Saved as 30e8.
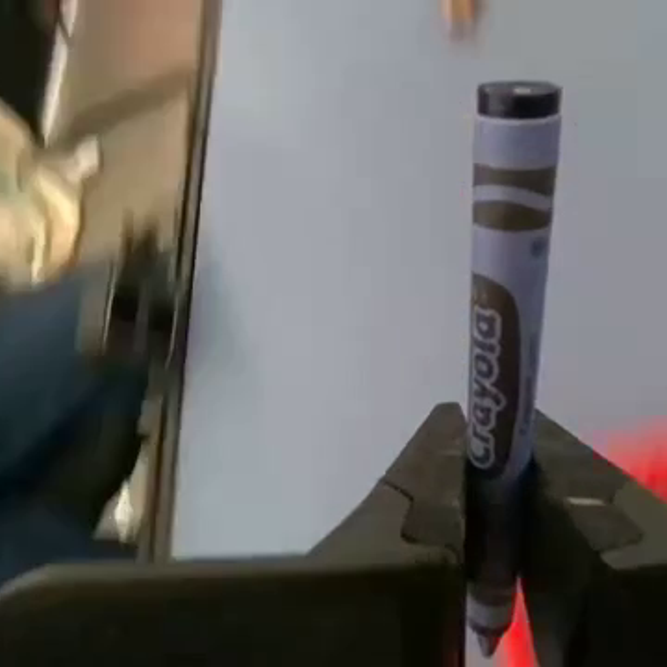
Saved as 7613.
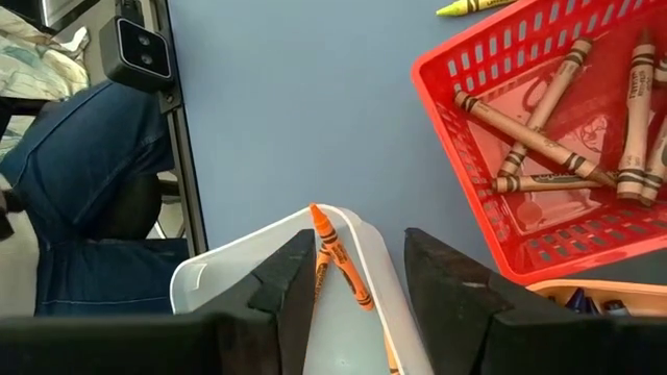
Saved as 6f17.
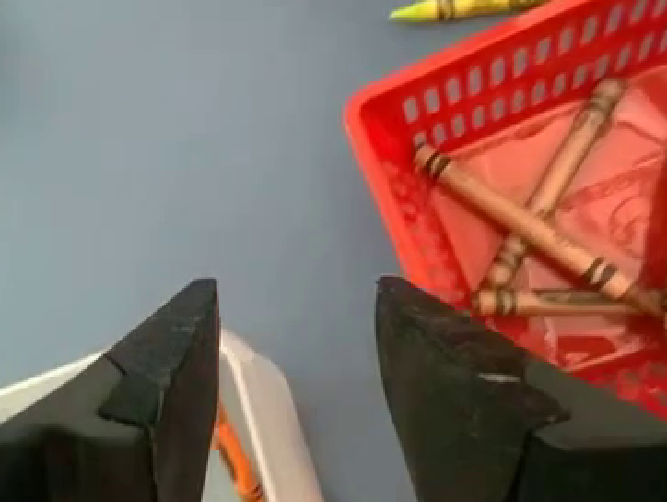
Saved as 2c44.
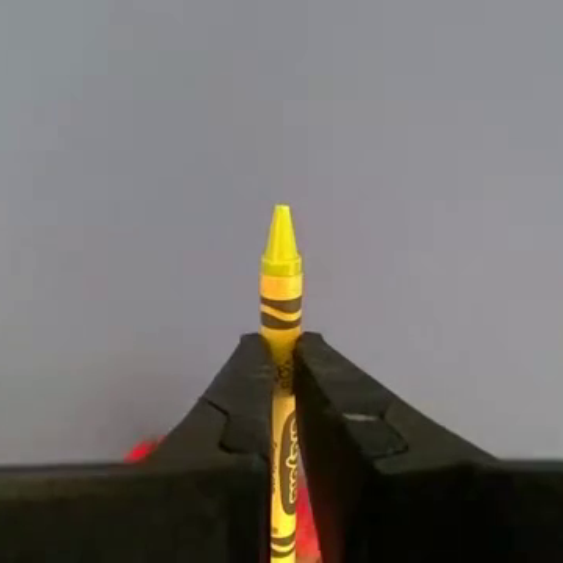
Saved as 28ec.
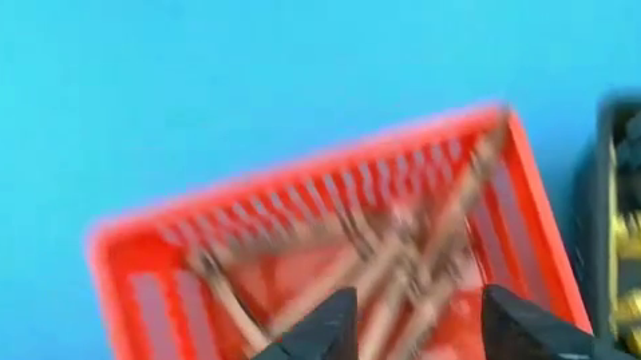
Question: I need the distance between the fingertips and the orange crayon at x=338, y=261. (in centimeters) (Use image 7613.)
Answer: The Euclidean distance from the gripper fingertips to the orange crayon at x=338, y=261 is 8 cm.

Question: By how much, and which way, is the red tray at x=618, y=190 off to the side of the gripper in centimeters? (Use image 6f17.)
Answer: In the left-right direction, the red tray at x=618, y=190 is displaced from the claw by 11 cm to the right.

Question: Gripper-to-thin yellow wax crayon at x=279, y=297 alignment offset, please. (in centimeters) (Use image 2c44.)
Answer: Centering the claw on the thin yellow wax crayon at x=279, y=297 means moving it 0 cm to the left and 2 cm up.

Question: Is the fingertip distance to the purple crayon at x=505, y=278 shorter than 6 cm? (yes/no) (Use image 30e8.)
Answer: Yes

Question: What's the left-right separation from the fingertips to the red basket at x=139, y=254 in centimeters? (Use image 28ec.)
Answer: Taken left-right from the claw, the red basket at x=139, y=254 is located 10 cm to the left.

